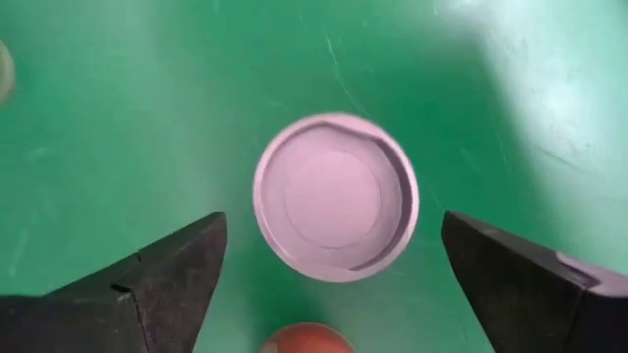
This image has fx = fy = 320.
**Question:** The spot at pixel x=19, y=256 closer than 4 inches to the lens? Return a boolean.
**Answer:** false

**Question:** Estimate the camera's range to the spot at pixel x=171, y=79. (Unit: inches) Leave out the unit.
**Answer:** 8.1

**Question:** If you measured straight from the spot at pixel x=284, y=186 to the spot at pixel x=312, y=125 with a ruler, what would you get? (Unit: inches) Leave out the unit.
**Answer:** 1.0

